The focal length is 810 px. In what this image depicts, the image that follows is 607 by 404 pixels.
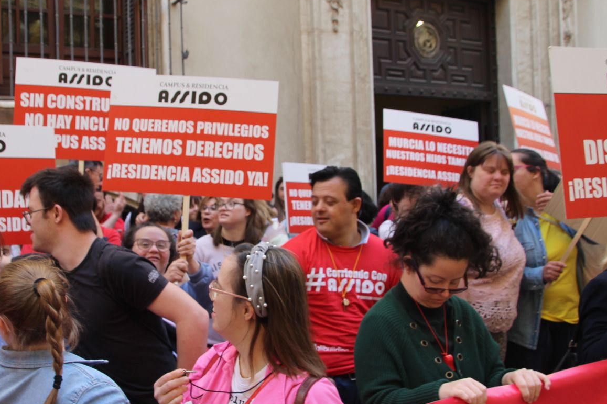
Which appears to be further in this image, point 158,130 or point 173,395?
point 158,130

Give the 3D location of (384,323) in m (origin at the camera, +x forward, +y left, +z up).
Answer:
(2.53, -0.25, -0.37)

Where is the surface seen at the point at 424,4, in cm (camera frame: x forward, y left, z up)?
(1108, -162, 267)

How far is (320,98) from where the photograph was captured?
9.16 meters

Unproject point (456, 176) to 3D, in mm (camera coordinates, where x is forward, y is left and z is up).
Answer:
(6127, -1133, 193)

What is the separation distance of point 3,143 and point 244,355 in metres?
2.41

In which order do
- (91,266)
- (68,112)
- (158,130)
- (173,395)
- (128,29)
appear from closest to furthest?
(173,395), (91,266), (158,130), (68,112), (128,29)

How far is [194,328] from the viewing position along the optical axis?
115 inches

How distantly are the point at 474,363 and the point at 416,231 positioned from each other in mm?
449

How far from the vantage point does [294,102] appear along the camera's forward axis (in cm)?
922

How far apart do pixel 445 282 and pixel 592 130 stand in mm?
913

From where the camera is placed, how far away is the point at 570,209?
294cm

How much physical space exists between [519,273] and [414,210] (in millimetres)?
1690

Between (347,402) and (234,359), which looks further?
(347,402)

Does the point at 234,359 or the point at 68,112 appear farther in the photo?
the point at 68,112

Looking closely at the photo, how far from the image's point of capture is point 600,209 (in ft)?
9.72

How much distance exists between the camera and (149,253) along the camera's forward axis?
4.60 m

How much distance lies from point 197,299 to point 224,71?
4701mm

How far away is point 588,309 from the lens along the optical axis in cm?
294

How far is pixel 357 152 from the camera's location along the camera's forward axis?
368 inches

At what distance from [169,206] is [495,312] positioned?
7.56 ft

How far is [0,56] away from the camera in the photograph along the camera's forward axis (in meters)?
7.47

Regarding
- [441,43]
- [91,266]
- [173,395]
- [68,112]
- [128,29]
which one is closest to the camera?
[173,395]
